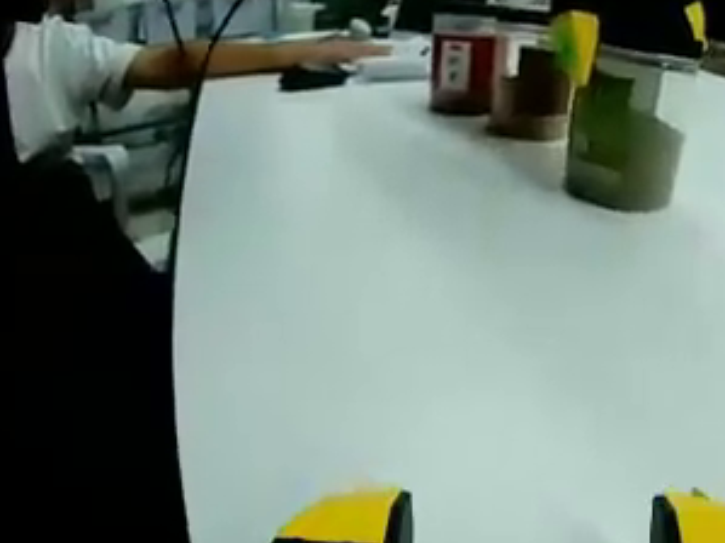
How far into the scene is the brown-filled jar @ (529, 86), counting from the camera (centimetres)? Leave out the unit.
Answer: 41.4
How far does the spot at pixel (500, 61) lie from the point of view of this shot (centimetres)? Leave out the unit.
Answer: 42.9
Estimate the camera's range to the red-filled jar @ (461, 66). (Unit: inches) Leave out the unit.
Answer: 19.3
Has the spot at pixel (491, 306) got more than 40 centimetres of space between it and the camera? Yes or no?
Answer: no
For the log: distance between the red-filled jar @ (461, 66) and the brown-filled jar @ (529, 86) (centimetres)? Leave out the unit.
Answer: 10.0
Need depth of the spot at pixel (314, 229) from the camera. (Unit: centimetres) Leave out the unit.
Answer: 30.4
